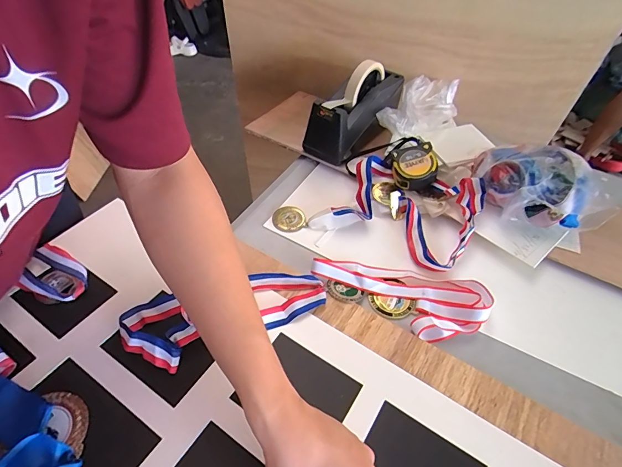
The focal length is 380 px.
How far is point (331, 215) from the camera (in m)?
0.54
